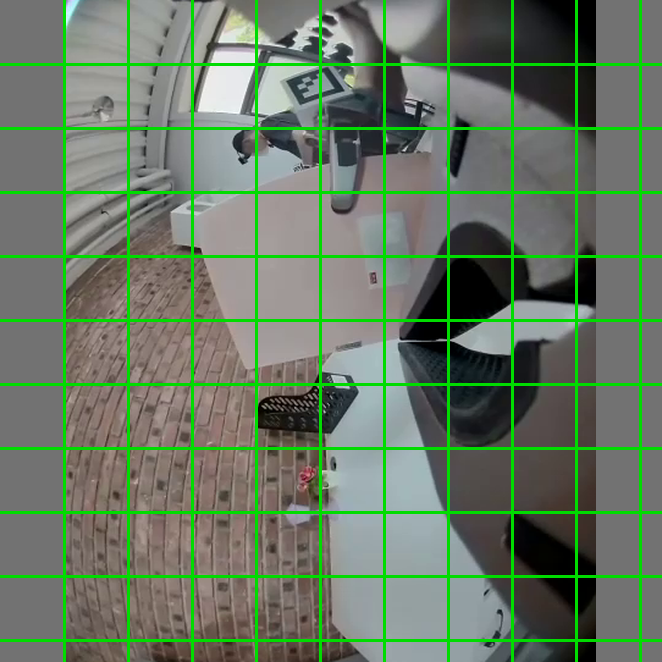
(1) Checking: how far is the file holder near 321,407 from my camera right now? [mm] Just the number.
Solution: 608
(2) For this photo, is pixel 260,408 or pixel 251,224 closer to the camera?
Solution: pixel 251,224
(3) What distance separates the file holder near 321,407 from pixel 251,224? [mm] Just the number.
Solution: 575
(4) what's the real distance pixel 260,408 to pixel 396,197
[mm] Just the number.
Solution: 710
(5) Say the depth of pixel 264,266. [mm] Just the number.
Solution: 215
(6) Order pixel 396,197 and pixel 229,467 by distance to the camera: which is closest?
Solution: pixel 396,197
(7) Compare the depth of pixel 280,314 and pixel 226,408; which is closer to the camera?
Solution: pixel 280,314
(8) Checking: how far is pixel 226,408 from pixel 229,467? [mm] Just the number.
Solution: 233
